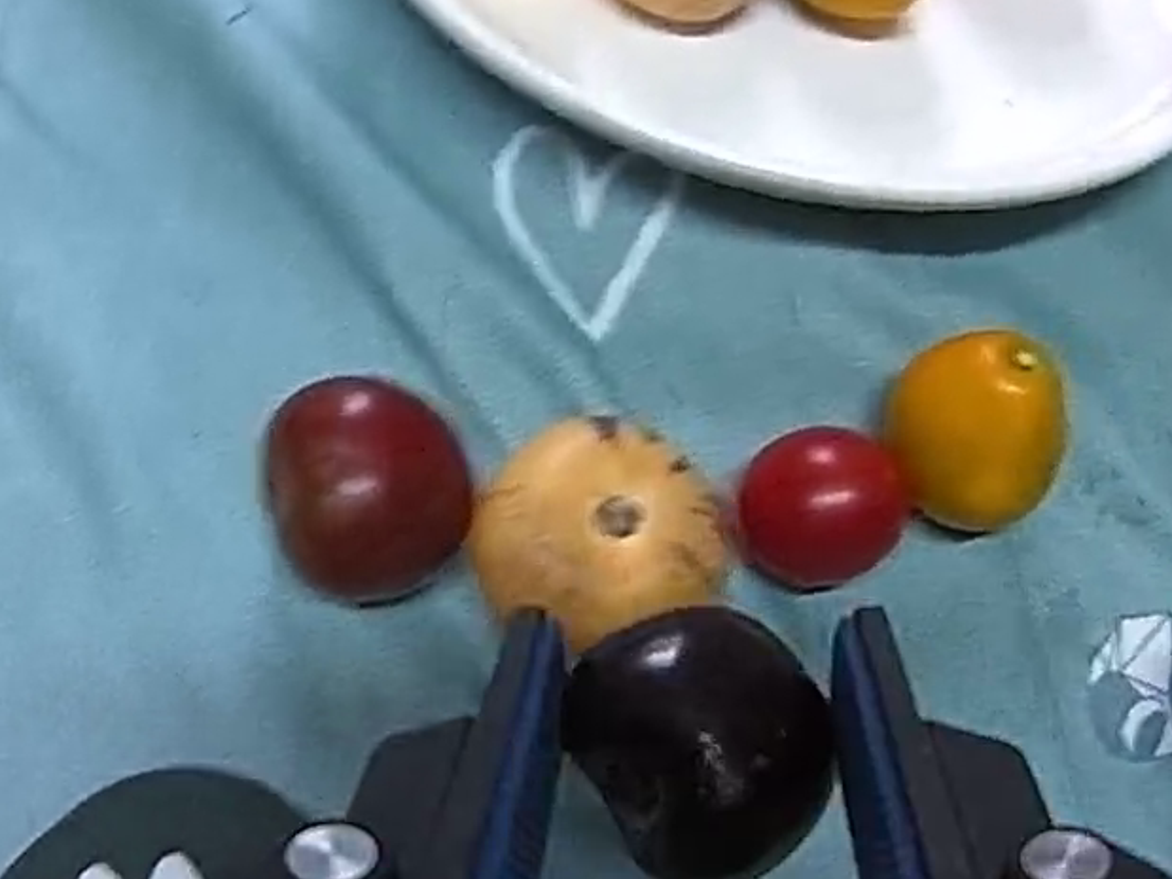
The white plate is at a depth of 29.0 centimeters.
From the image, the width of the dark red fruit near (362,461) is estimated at 3.5 centimeters.
